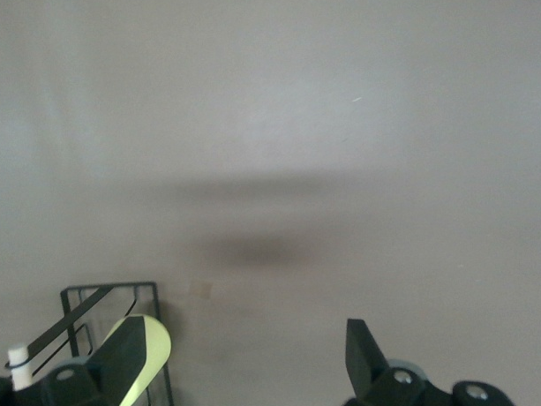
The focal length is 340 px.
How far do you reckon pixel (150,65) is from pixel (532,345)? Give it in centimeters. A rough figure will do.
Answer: Best guess: 64 centimeters.
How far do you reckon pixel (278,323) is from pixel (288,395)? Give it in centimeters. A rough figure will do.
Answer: Best guess: 11 centimeters.
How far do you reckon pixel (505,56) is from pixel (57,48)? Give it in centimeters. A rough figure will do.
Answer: Best guess: 55 centimeters.
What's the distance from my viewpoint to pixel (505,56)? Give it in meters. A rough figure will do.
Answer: 0.41 meters from the camera.
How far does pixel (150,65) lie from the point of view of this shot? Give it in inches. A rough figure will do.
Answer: It's about 17 inches away.
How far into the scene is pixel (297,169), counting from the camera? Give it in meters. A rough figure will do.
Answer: Roughly 0.44 meters from the viewpoint.
